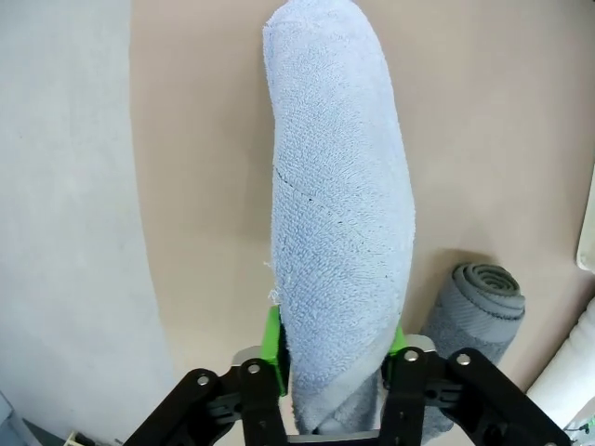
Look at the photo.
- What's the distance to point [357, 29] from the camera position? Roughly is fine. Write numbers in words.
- One hundred sixty-seven millimetres.
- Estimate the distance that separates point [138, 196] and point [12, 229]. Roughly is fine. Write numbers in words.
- One thousand seven hundred forty-three millimetres.
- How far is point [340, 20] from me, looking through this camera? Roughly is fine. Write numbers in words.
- One hundred sixty-six millimetres.
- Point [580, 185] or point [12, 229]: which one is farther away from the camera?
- Point [12, 229].
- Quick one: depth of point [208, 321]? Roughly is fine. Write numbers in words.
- Three hundred nineteen millimetres.
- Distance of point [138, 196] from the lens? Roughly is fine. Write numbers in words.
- Two hundred seventy-four millimetres.
